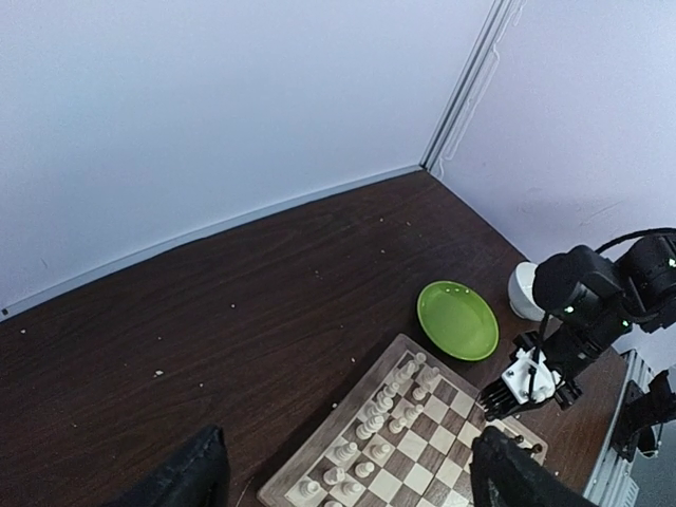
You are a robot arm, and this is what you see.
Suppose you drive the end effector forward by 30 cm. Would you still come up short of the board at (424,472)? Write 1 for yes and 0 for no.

0

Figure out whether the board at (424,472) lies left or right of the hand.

right

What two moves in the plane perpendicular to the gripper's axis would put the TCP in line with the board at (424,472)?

8.5 cm right, 28.2 cm down

